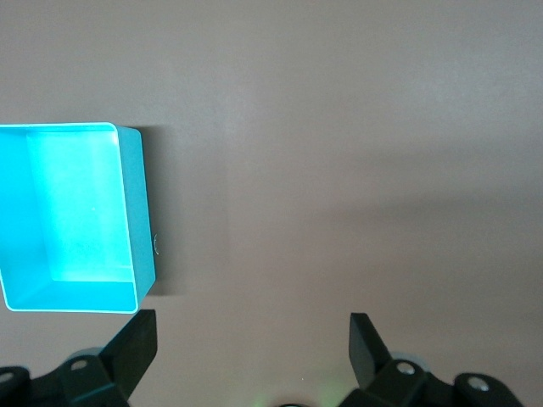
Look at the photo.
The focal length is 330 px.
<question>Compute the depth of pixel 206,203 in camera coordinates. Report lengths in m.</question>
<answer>0.620</answer>
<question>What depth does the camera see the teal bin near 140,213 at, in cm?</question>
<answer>59.4</answer>
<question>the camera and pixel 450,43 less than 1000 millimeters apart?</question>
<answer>Yes.</answer>
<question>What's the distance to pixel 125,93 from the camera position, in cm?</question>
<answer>58.6</answer>
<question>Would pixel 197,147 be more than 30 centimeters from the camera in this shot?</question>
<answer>Yes.</answer>
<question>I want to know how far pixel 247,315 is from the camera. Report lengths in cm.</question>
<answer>66.4</answer>
